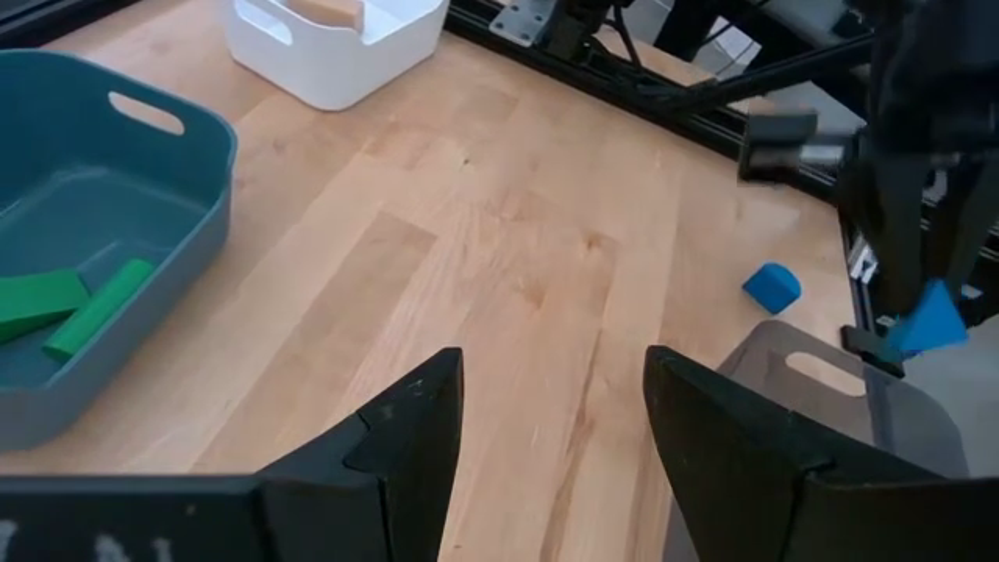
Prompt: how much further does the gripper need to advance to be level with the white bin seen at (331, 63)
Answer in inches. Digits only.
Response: 13.1

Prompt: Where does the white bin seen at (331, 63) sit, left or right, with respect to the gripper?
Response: left

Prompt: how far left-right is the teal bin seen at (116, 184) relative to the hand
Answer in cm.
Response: left by 26.8

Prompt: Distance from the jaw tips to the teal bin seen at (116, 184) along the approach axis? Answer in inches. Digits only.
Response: 9.4

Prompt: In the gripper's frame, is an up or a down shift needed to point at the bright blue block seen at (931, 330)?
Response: down

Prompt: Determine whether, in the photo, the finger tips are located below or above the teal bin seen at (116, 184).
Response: Below

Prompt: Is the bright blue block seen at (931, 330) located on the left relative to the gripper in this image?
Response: No

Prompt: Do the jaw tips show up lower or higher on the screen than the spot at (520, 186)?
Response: Lower

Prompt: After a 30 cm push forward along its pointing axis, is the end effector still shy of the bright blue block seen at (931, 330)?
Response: No

